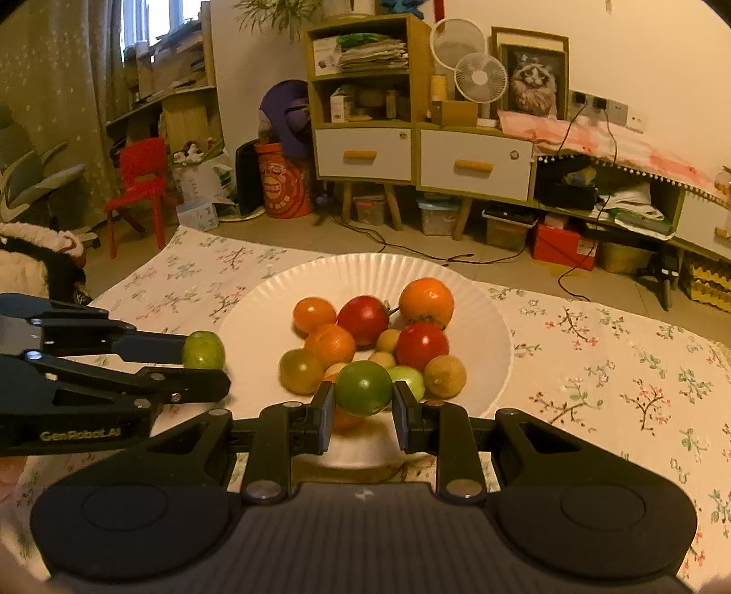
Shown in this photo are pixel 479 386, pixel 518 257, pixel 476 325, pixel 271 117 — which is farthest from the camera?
pixel 271 117

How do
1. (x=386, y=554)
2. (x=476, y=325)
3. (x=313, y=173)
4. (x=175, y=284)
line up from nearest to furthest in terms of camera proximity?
1. (x=386, y=554)
2. (x=476, y=325)
3. (x=175, y=284)
4. (x=313, y=173)

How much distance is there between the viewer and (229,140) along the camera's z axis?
1.591 metres

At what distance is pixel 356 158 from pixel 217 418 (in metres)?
1.165

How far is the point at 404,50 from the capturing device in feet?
2.694

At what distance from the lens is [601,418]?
19.0 centimetres

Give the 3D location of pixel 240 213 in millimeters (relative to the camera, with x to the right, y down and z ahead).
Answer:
(-549, -441, 1419)

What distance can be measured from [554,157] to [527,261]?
358 mm

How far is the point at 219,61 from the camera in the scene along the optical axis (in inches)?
51.83

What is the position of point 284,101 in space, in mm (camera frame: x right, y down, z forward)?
(-305, -824, 1128)

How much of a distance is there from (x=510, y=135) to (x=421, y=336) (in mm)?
926

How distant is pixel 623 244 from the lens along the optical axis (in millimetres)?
865

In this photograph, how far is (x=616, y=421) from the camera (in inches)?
7.32

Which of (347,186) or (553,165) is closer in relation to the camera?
(553,165)

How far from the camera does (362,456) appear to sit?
15.9 cm

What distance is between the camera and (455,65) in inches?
36.85

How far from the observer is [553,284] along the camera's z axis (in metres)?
0.910

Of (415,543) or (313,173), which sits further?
(313,173)

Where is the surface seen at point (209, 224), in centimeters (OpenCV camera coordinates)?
(-69.4, -39.6, 140.4)

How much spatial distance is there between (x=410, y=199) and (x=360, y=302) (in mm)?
1035

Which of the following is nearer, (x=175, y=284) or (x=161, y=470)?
(x=161, y=470)

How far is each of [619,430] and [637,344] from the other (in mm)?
111

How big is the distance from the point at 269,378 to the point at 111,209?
161.8 centimetres
